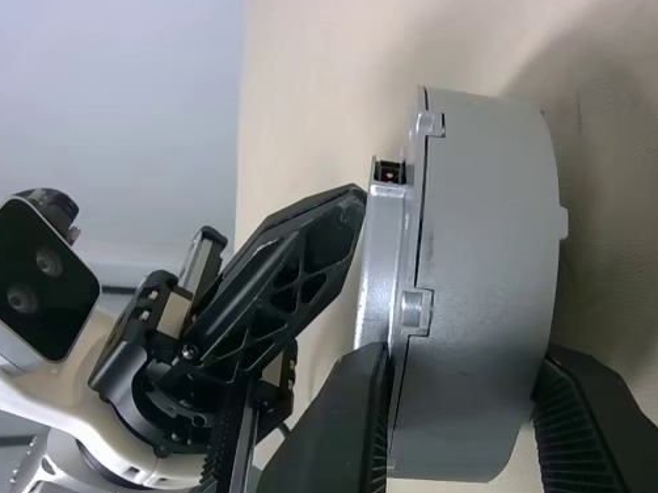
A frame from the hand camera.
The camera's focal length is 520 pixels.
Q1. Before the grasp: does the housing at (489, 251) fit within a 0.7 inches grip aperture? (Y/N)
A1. N.

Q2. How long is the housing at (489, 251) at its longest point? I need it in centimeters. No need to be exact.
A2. Approximately 7 centimeters.

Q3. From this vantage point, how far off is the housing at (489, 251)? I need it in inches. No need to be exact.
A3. Approximately 3 inches.

